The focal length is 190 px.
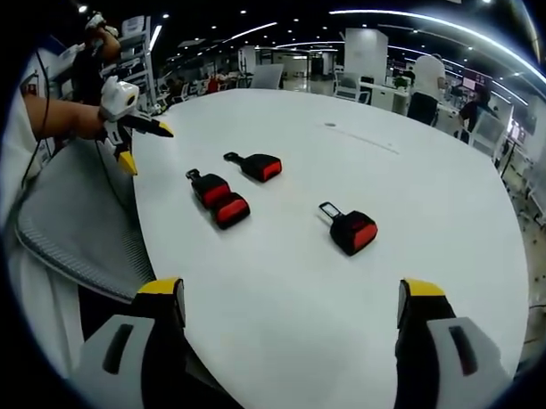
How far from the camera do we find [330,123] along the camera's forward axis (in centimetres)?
66.3

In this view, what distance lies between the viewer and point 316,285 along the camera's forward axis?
195mm

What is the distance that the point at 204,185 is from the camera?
29.5cm

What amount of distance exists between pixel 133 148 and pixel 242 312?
792 mm

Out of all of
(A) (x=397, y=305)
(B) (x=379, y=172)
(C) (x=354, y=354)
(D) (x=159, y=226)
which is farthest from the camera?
(B) (x=379, y=172)

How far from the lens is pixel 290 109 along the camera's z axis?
83.9 cm

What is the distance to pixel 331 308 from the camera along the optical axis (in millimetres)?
171

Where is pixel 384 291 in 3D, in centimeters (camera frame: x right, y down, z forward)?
(12.9, 10.3, 17.6)

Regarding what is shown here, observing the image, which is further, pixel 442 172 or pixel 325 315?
pixel 442 172

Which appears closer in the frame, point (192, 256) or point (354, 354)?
point (354, 354)

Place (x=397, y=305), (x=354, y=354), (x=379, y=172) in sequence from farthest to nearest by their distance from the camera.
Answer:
(x=379, y=172), (x=397, y=305), (x=354, y=354)

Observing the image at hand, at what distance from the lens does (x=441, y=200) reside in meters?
0.29

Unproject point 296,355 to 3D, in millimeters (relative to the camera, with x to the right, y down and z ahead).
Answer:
(20, 143, 135)

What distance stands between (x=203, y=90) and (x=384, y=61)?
15.567 feet

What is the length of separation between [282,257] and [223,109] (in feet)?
3.20

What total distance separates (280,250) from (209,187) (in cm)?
15.0

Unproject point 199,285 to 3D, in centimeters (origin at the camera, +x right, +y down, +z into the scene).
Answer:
(-8.9, 9.6, 19.9)

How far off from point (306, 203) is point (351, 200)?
81 mm

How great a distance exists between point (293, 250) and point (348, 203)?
0.13m

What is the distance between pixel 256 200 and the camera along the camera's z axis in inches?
12.40

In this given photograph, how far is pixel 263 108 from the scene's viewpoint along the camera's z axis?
34.22 inches

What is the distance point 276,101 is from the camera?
1.02 m

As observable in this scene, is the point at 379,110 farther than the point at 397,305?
Yes
